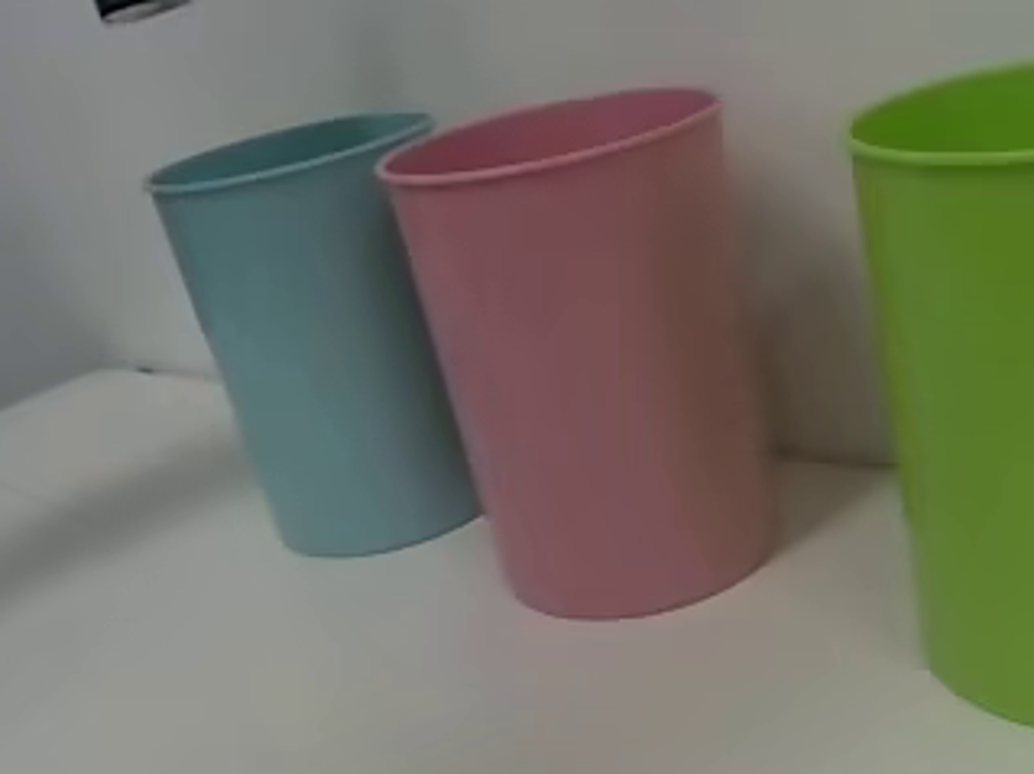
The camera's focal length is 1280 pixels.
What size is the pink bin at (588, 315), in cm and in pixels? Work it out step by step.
True span ≈ 25.8 cm
Opposite edges: (543, 105), (628, 612)
Span in the image = √((628 - 543)² + (612 - 105)²) = 514 px
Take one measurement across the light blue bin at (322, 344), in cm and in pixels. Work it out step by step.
True span ≈ 26.4 cm
Opposite edges: (281, 129), (395, 545)
Span in the image = √((395 - 281)² + (545 - 129)²) = 431 px
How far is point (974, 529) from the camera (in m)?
0.448
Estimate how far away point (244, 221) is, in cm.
62.1
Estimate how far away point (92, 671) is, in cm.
66.1
